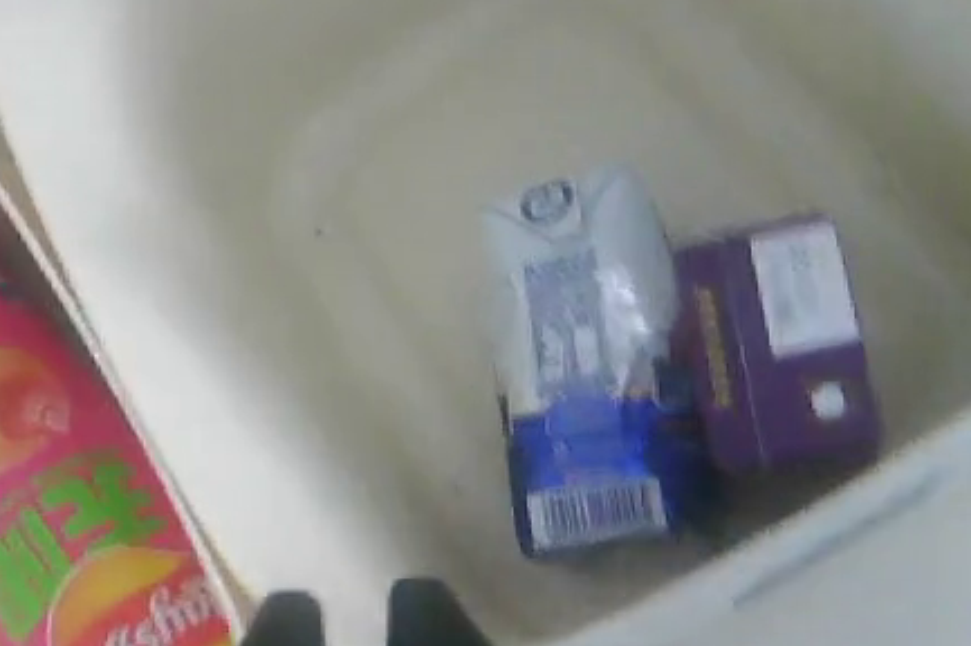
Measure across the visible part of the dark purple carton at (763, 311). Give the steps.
Physical size ≈ 5.2 cm
Endpoints: (747, 230), (795, 463)
Size in pixels = sqrt((795 - 747)^2 + (463 - 230)^2) = 238 px
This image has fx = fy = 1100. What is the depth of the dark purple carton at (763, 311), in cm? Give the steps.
Depth = focal length * physical size / size in pixels = 1100 * 5.2 / 238 = 24.0 cm
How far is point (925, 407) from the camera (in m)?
0.291
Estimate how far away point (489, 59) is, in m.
0.375
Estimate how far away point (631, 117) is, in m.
0.349
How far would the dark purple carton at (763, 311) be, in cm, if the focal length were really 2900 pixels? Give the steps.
Depth = focal length * physical size / size in pixels = 2900 * 5.2 / 238 = 63.4 cm
